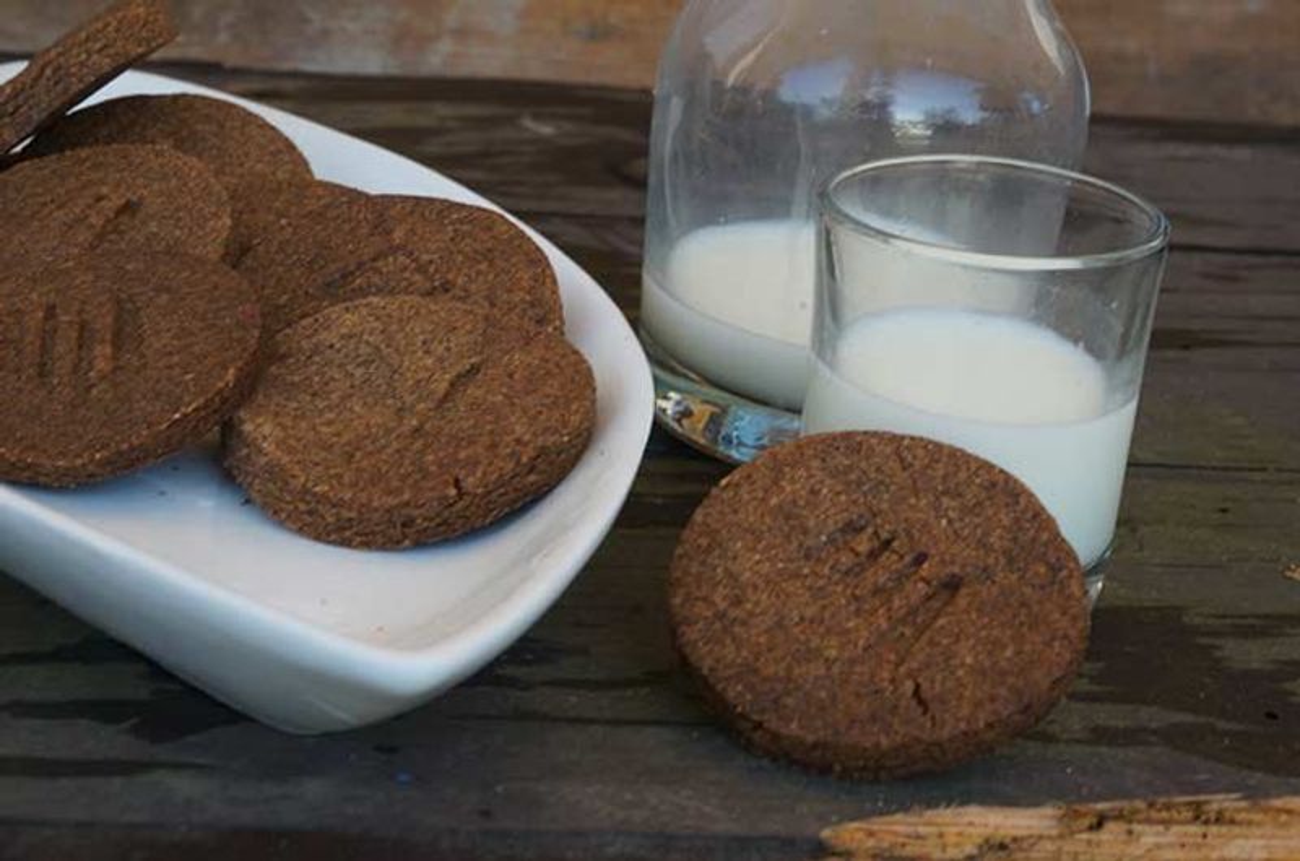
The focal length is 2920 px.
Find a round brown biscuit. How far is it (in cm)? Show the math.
Location: (878, 603)
Opposite edges: (670, 584), (1086, 626)
Size in the image = √((1086 - 670)² + (626 - 584)²) = 418 px
Actual size ≈ 6.9 cm
Distance from the camera = focal length × actual size / size in the image = 2920 × 6.9 / 418 = 48.2 cm
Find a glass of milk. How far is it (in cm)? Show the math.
Location: (992, 322)
Opposite edges: (839, 176), (1128, 449)
Size in the image = √((1128 - 839)² + (449 - 176)²) = 398 px
Actual size ≈ 7.3 cm
Distance from the camera = focal length × actual size / size in the image = 2920 × 7.3 / 398 = 53.6 cm
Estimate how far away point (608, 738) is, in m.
0.488
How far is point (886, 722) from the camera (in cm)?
46.6
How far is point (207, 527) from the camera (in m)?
0.499
